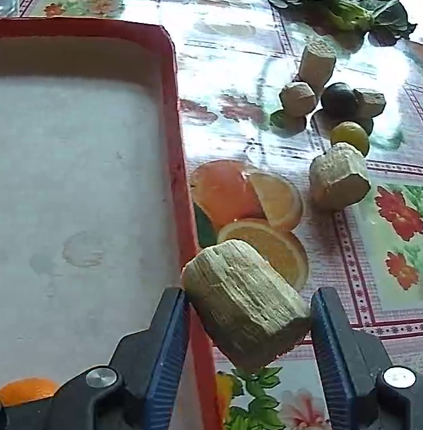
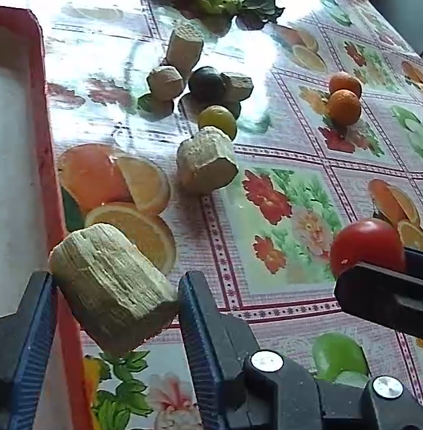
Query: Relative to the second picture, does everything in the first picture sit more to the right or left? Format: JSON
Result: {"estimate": "right"}
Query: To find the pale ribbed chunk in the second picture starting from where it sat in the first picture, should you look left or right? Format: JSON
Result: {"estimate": "left"}
